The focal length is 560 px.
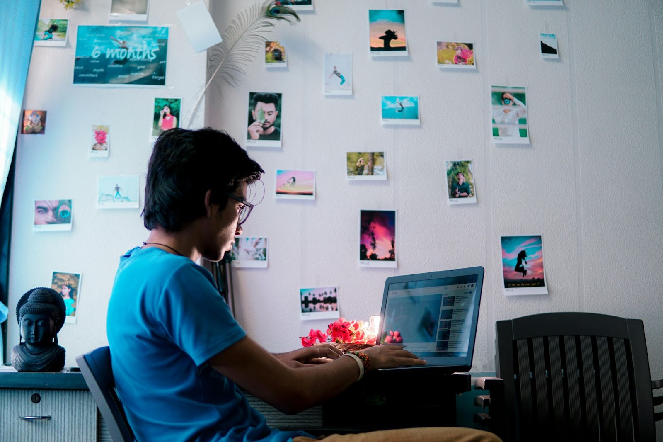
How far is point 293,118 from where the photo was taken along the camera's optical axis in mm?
2471

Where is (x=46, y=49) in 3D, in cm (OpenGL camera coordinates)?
(-122, 73, -238)

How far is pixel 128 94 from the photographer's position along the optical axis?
236 centimetres

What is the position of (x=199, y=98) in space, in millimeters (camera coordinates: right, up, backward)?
(-557, 515, -2346)

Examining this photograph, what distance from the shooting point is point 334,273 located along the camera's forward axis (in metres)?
2.39

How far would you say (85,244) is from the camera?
2.28 metres

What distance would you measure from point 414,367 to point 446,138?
131 cm

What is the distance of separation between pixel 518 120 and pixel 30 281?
2.18 m

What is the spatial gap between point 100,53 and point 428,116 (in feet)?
4.73

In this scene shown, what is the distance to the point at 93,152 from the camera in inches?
91.6

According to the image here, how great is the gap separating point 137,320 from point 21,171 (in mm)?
1674

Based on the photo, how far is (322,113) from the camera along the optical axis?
2.48m

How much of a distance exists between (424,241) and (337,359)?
1.25 metres

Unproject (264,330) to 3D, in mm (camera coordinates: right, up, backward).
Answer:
(-280, -462, -2352)

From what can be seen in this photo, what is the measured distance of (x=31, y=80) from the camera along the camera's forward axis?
7.77ft

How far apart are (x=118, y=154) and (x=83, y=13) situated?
645 millimetres

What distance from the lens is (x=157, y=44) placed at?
2.37 metres

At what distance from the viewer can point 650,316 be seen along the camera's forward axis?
239cm
